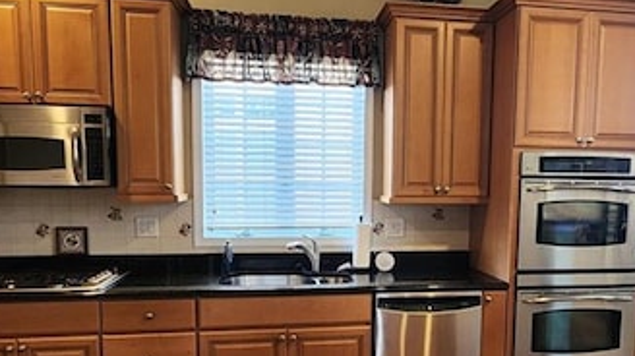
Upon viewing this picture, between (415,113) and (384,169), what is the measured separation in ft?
1.34

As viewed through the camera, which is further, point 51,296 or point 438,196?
point 438,196

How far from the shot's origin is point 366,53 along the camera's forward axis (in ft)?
10.9

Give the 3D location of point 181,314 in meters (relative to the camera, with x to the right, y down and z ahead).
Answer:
(-0.67, 0.68, 2.72)

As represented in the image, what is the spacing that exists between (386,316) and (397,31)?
157cm

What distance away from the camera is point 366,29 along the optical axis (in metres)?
3.32

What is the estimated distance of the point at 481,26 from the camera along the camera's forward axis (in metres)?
3.17

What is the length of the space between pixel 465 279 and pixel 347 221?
0.83 metres

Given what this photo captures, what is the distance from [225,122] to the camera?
133 inches

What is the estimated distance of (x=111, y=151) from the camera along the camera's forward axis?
9.63ft

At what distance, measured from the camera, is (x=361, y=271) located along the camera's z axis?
3233 mm

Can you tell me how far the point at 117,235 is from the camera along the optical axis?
3261mm

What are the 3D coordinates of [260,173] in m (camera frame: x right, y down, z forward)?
(-0.34, -0.02, 3.41)

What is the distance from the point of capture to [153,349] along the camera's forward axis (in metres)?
2.70

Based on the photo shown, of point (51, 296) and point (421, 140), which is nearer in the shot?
point (51, 296)

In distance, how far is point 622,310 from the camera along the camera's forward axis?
2920 millimetres

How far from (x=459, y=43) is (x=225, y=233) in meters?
1.77

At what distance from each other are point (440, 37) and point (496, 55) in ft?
1.12

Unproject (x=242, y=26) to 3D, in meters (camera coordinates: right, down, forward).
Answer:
(-0.41, -0.84, 3.24)

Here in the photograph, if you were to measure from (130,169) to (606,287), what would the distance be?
2671 mm
